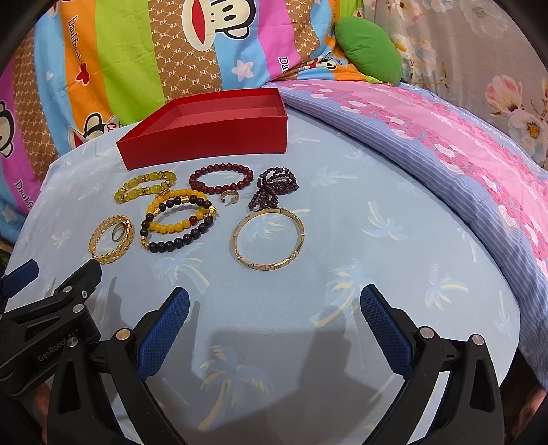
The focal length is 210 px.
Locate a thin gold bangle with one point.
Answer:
(269, 238)

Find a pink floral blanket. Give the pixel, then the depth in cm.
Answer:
(445, 144), 24.7 cm

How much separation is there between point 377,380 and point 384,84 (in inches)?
35.60

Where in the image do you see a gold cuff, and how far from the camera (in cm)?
[111,240], 16.7 cm

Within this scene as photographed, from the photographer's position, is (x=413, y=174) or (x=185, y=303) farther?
(x=413, y=174)

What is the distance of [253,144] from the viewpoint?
24.9 centimetres

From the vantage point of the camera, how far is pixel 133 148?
229mm

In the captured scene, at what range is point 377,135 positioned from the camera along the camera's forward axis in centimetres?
24.9

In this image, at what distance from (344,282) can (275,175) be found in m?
0.126

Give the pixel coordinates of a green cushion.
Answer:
(368, 48)

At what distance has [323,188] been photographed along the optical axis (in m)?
0.210

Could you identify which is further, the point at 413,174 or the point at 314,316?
the point at 413,174

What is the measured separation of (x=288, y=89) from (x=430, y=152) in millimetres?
339

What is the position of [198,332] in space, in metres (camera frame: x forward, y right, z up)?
(0.114, -0.047, -0.063)

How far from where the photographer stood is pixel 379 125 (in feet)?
0.861

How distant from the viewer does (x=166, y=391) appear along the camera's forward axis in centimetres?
8.5

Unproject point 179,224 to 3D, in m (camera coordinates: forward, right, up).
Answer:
(0.171, -0.083, 0.005)

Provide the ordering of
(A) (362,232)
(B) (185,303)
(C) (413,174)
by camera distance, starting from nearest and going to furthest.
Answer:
(B) (185,303)
(A) (362,232)
(C) (413,174)

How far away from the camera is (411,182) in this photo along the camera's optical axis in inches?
8.63

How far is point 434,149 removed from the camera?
0.740 feet

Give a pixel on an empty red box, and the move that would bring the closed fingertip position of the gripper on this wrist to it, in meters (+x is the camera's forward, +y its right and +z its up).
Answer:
[205, 137], offset (0.106, -0.087, 0.151)

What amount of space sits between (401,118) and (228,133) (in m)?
0.318
